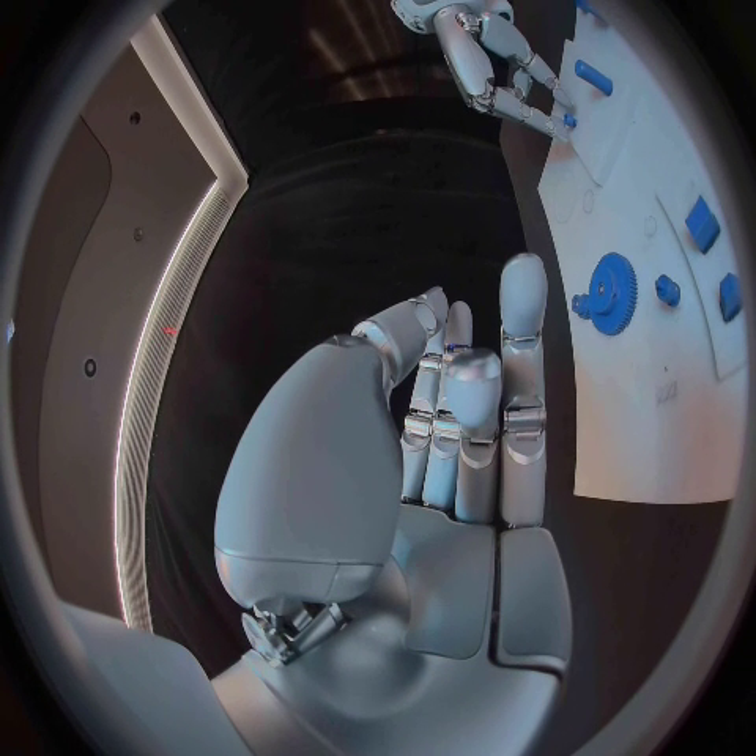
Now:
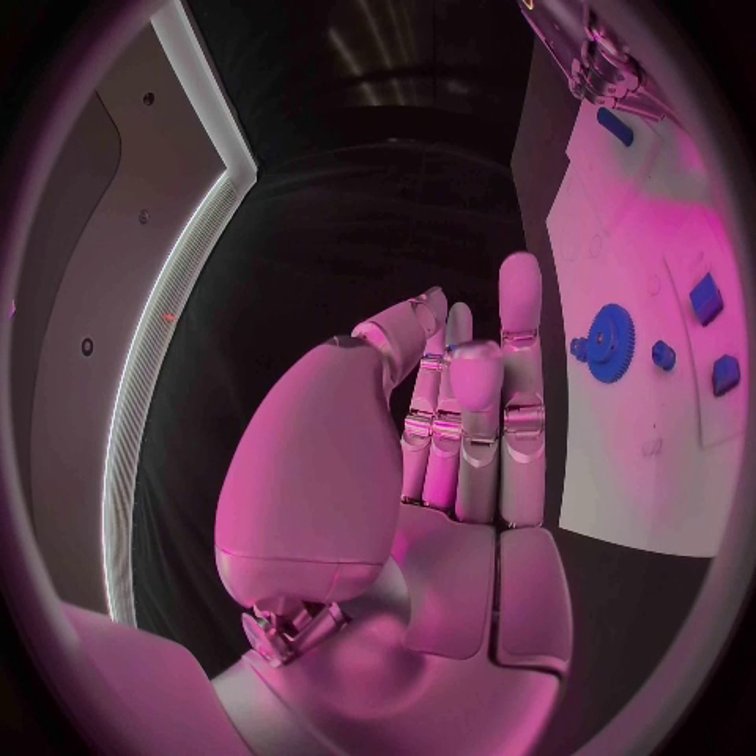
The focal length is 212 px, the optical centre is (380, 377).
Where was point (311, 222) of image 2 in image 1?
[303, 221]
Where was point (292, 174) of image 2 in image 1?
[282, 176]
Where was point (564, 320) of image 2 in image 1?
[563, 282]
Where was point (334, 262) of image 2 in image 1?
[329, 256]
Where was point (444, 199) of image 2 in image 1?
[436, 183]
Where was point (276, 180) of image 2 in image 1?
[267, 184]
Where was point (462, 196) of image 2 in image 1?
[453, 178]
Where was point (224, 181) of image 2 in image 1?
[216, 191]
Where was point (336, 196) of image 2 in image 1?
[327, 192]
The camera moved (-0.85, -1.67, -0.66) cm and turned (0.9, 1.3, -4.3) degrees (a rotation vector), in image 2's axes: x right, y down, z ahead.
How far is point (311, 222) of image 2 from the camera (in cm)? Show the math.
In image 1: (303, 221)
Lens distortion: too large to triangulate
Depth by eye ≈ 81.6 cm
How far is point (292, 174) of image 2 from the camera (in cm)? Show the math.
In image 1: (282, 176)
Lens distortion: too large to triangulate
Depth by eye ≈ 101.2 cm
